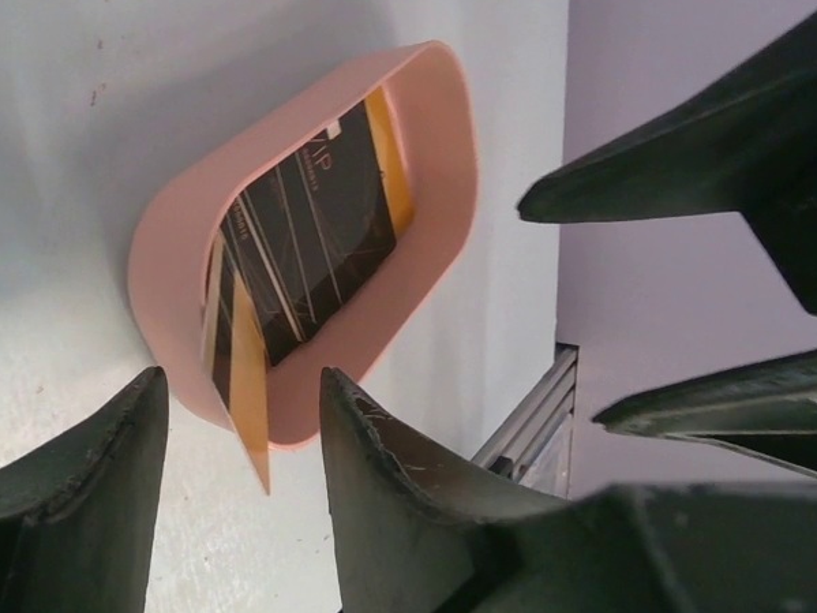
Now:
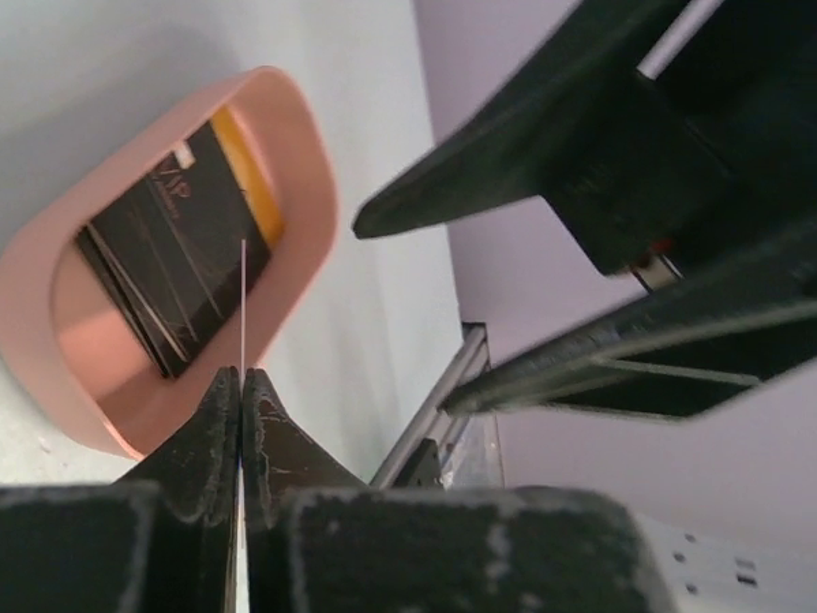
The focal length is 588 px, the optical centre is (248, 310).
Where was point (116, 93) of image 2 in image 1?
[275, 50]
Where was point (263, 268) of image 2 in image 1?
[387, 255]
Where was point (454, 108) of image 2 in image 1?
[591, 112]
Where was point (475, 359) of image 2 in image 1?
[562, 381]
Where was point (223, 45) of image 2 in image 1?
[382, 13]
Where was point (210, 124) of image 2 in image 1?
[363, 96]
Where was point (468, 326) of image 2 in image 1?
[561, 347]
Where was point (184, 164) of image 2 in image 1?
[331, 135]
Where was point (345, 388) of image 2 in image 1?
[437, 392]
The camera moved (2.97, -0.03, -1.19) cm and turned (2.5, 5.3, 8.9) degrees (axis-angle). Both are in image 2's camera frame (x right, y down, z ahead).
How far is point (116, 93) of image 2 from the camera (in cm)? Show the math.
In image 1: (275, 50)
Lens distortion: small
Without the rotation = (275, 50) rotated by (-2.5, -5.3, -8.9) degrees = (183, 82)
Parallax in x = 183 - 116 = 67 px
Pixels from centre = 183 - 248 = -65 px
Depth = (focal length * move right - pixels from centre * move ahead) / parallax = (588 * 2.97 - (-65) * (-1.19)) / 67 = (1746.36 - 77.35) / 67 = 1669.01 / 67 = 24.9 cm
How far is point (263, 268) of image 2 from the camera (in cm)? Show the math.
In image 1: (387, 255)
Lens distortion: small
Without the rotation = (387, 255) rotated by (-2.5, -5.3, -8.9) degrees = (322, 265)
Parallax in x = 322 - 263 = 59 px
Pixels from centre = 322 - 248 = 74 px
Depth = (focal length * move right - pixels from centre * move ahead) / parallax = (588 * 2.97 - 74 * (-1.19)) / 59 = (1746.36 - (-88.06)) / 59 = 1834.42 / 59 = 31.1 cm
